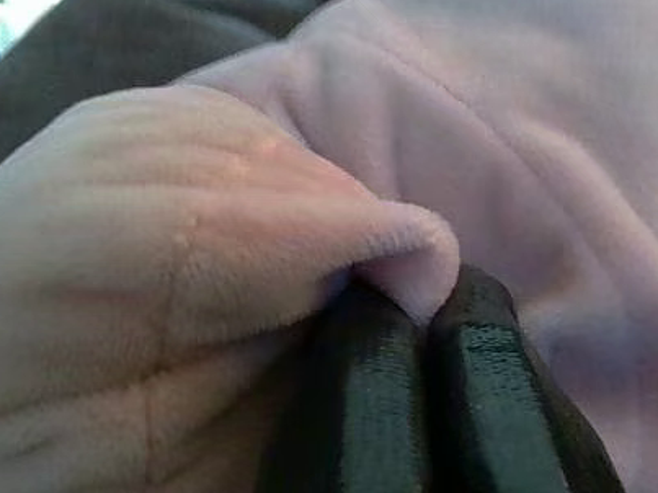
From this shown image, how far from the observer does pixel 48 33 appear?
420 mm

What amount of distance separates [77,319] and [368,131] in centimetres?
5.7

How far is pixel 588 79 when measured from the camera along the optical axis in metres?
0.117

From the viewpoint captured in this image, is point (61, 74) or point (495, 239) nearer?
point (495, 239)

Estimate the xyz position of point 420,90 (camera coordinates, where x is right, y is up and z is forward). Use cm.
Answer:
(1.6, 2.7, 11.4)

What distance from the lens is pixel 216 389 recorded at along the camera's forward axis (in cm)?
7.8

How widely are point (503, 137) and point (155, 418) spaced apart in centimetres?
6.8

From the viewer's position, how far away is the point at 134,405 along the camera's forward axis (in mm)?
76

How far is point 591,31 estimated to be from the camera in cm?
12.3

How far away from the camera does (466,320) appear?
0.252 ft

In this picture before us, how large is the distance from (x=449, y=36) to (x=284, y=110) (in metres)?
0.037

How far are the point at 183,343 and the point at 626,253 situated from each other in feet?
0.216

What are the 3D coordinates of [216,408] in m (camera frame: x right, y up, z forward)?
(-0.013, -0.019, 0.078)

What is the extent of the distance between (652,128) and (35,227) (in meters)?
0.100

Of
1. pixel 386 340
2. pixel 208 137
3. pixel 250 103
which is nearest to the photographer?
pixel 386 340

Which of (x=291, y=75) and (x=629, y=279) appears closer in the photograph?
(x=629, y=279)

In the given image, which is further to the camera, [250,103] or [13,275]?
[250,103]

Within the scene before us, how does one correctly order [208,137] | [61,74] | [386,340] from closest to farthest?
[386,340]
[208,137]
[61,74]

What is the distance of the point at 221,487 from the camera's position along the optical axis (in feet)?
0.264

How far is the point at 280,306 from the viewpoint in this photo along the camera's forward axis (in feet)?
0.252

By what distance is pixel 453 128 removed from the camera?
10.9 centimetres

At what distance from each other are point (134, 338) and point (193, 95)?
0.160 feet

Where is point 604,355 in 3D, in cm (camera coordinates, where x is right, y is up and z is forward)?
(4.1, -1.6, 9.6)
